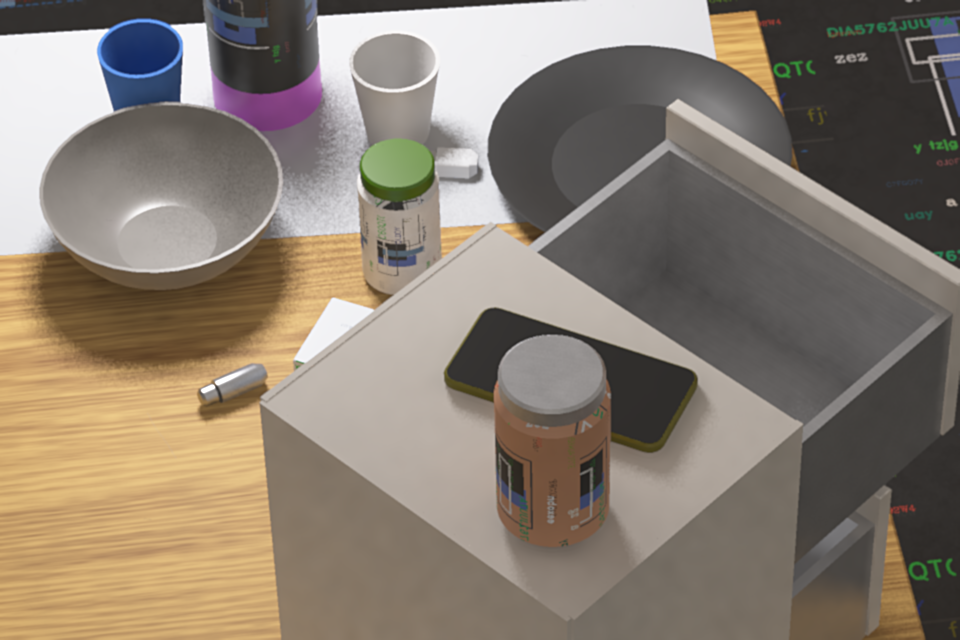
State how much farther from the camera the jar at (398, 213) is than pixel (555, 627).
Options: 2.40 meters | 5.06 meters | 0.54 meters | 1.14 meters
0.54 meters
In this picture, how far from the camera is the bowl at (161, 194)?
Options: 4.30 meters | 2.86 meters
2.86 meters
depth of the cup at (141, 63)
Options: 4.32 meters | 1.96 meters | 2.91 meters | 6.41 meters
2.91 meters
Which one's further back, pixel (318, 71) or pixel (759, 187)?
Options: pixel (759, 187) | pixel (318, 71)
pixel (318, 71)
How far away does the plug at (455, 162) sit from the point where this was shot?
Options: 2.87 meters | 1.41 meters | 5.85 meters | 0.69 meters
2.87 meters
